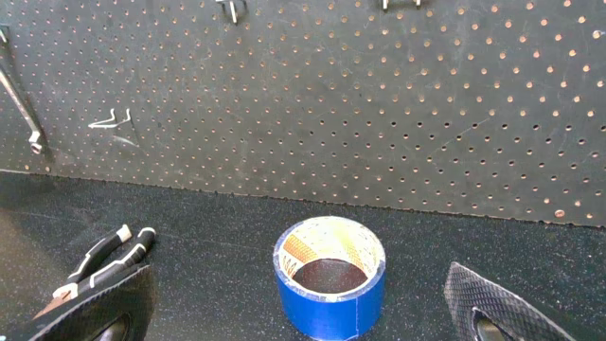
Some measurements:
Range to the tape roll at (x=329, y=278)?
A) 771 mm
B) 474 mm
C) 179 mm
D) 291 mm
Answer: D
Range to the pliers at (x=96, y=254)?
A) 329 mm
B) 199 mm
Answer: A
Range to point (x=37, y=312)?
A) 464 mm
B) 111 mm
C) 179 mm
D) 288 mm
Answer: D
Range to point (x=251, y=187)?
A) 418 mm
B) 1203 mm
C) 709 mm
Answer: A
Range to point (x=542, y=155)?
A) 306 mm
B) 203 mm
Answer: A
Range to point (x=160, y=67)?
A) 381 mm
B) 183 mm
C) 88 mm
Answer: A
